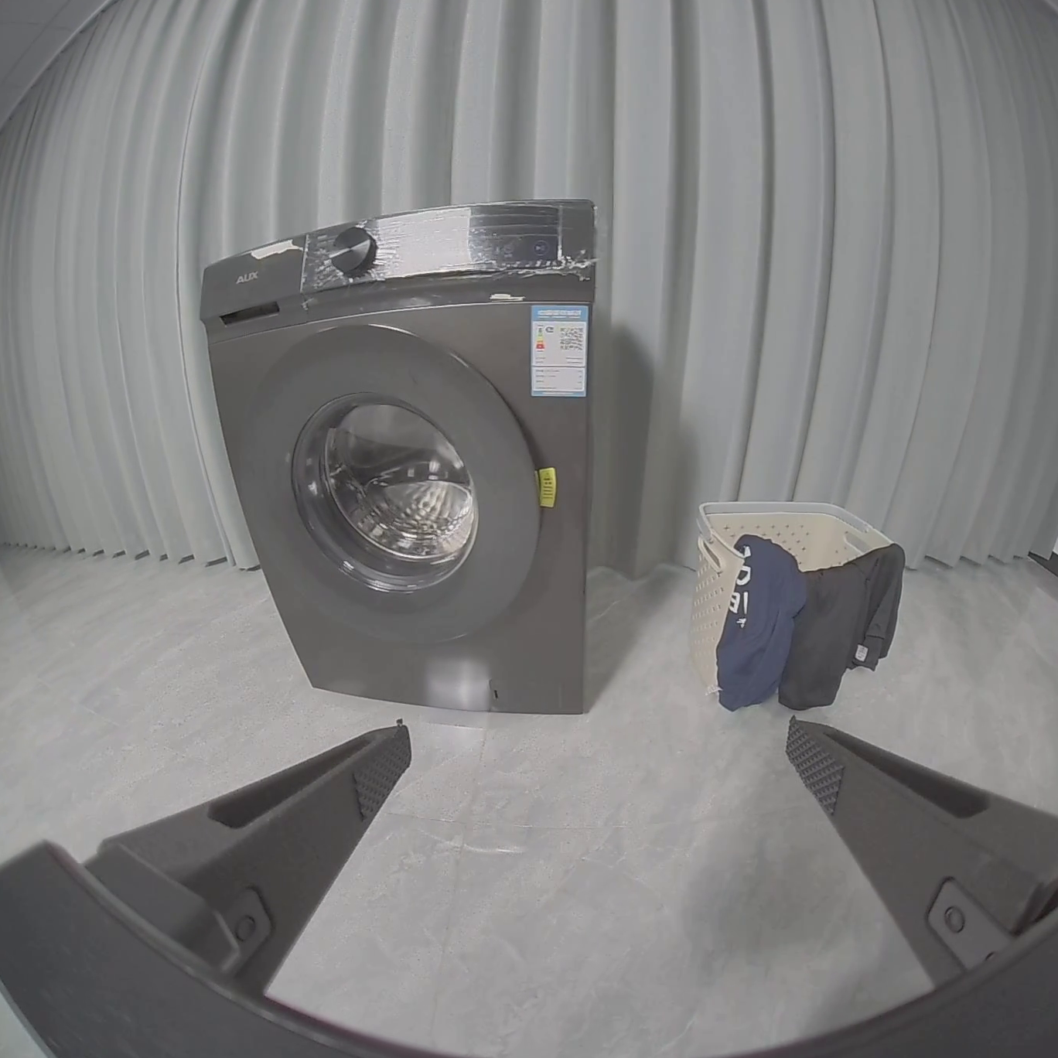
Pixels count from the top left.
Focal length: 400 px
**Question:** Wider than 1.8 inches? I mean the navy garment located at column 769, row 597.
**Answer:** Yes.

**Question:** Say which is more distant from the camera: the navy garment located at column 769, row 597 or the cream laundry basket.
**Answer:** cream laundry basket

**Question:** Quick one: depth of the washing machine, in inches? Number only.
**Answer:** 17.1

